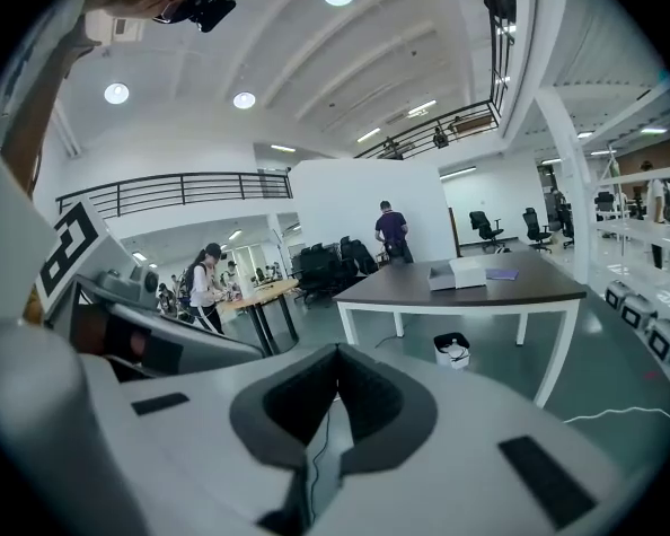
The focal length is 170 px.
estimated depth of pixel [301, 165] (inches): 173.8
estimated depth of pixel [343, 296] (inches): 42.3
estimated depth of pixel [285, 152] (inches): 212.6
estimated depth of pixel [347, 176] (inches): 145.4
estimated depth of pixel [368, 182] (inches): 135.8
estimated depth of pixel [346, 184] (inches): 148.1
